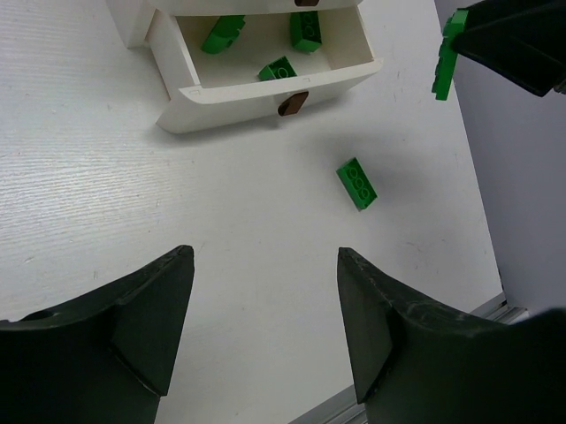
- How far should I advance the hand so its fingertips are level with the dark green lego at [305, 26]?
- The dark green lego at [305, 26]: 0.360 metres.
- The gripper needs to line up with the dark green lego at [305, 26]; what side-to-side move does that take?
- About 0.038 metres right, I think.
